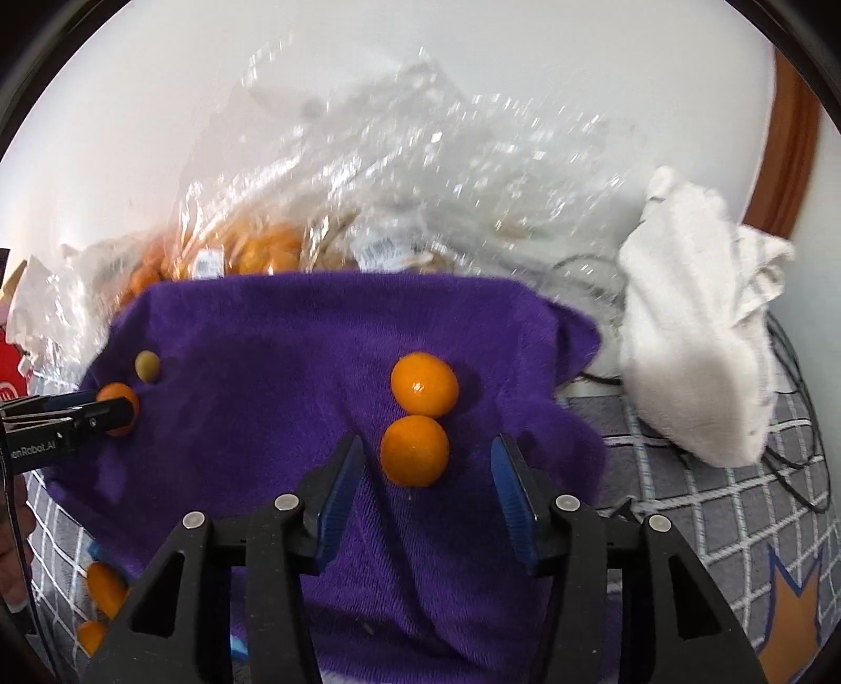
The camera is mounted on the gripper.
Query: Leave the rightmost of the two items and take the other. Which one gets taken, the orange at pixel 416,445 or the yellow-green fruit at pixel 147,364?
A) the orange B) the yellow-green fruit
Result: B) the yellow-green fruit
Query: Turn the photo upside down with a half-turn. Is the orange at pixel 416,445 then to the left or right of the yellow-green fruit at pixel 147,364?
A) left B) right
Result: A) left
